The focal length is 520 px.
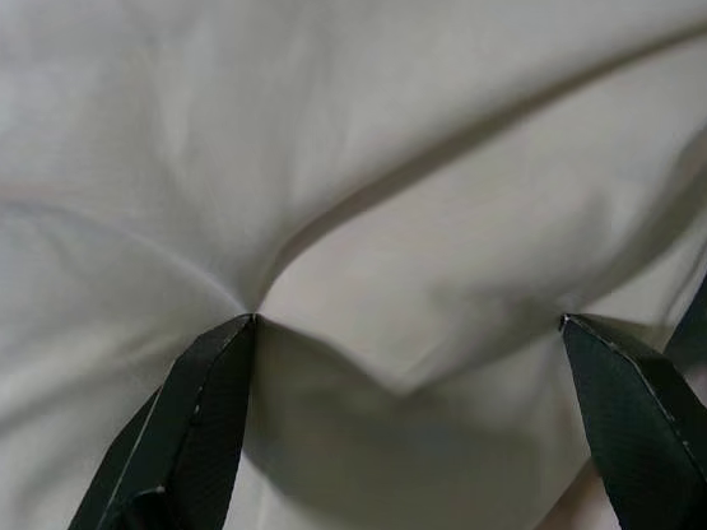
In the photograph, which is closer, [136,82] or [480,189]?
[136,82]

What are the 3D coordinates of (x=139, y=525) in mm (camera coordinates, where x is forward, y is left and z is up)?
(69, 28, -35)

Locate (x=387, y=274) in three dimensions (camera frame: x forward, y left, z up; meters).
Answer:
(0.103, -0.007, -0.002)

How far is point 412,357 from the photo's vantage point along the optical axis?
0.10m

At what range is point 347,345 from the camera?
0.345 feet

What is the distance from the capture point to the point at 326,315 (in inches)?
4.11

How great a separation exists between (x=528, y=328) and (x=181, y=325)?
0.07 metres

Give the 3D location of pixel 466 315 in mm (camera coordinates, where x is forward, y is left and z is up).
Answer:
(103, -23, -10)

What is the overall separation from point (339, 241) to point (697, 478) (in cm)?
6.9

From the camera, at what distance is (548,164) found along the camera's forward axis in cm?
9.6

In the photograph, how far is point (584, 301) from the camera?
0.11 m

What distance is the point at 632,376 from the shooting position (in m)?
0.08

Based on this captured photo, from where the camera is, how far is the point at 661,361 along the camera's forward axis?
8.4cm

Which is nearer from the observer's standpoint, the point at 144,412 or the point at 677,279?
the point at 144,412

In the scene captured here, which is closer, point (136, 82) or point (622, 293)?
point (136, 82)

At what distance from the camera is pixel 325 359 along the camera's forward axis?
106mm

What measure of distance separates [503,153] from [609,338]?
3.9cm

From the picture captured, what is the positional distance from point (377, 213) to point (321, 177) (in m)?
0.01

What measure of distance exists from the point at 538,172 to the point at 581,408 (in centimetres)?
4.9

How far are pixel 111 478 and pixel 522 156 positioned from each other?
85mm

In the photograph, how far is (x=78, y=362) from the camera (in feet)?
0.32
